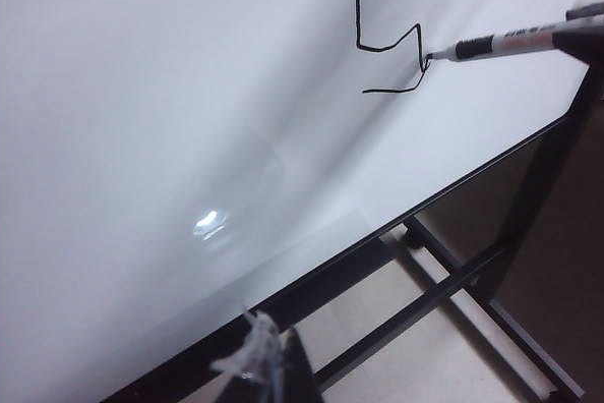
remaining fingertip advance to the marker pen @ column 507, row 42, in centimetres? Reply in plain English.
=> The approach-axis offset between the TCP and the marker pen @ column 507, row 42 is 22.5 centimetres.
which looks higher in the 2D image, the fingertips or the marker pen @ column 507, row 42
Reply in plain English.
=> In the 2D image, the marker pen @ column 507, row 42 appears higher than the fingertips.
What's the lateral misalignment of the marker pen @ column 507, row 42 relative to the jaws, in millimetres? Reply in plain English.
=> The left-right offset of the marker pen @ column 507, row 42 with respect to the end effector is 122 millimetres right.
